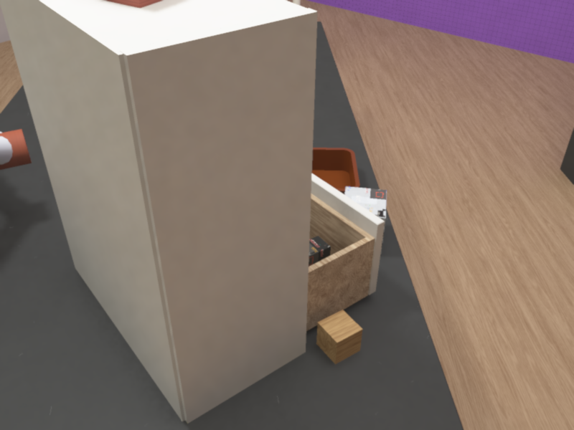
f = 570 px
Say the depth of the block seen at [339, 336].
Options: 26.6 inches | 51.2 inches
26.6 inches
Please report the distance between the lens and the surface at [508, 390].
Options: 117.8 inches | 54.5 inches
54.5 inches
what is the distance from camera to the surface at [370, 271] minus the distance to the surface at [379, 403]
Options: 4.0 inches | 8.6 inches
4.0 inches
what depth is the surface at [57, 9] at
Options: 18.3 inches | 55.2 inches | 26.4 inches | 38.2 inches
18.3 inches
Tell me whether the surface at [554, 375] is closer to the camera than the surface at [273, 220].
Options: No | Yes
No
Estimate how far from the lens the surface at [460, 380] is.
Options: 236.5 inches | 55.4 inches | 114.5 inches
55.4 inches
